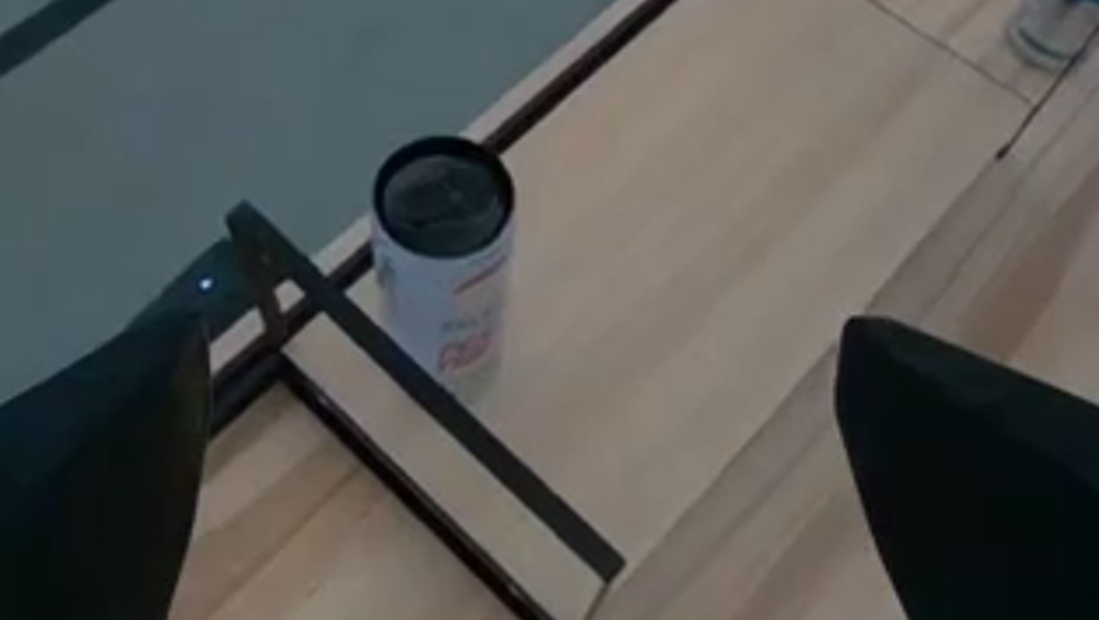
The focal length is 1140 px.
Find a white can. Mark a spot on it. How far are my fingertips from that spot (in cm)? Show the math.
Where the fingertips would meet: at (557, 381), depth ≈ 11.0 cm
White can: at (439, 183), depth ≈ 43.7 cm
Forward = object depth - fingertip depth = 43.7 - 11.0 = 32.7 cm
Right of the fingertips ≈ -1.5 cm
Down from the fingertips ≈ -1.9 cm
Distance = √(forward² + right² + down²) = √(32.7² + (-1.5)² + (-1.9)²) = 32.8 cm
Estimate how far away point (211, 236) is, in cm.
160.3
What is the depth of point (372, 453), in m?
0.553
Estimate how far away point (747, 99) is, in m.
0.652
